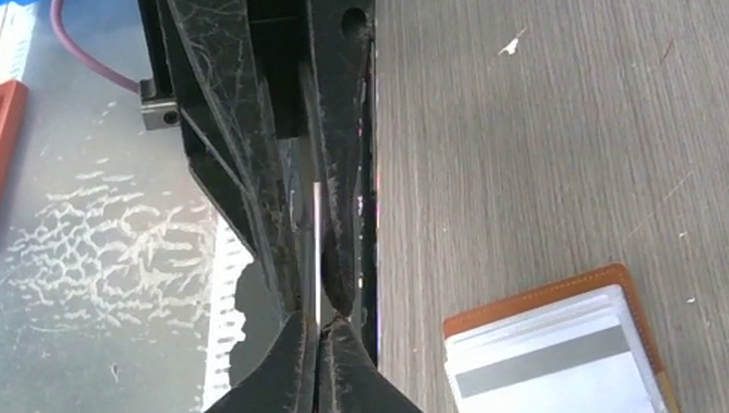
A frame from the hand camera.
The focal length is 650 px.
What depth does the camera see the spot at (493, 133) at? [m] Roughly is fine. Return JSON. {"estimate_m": 0.41}
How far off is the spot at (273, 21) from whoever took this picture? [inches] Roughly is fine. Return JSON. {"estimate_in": 8}
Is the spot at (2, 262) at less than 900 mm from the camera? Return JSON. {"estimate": true}
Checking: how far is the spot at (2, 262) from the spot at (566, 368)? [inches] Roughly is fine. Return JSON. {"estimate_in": 22}
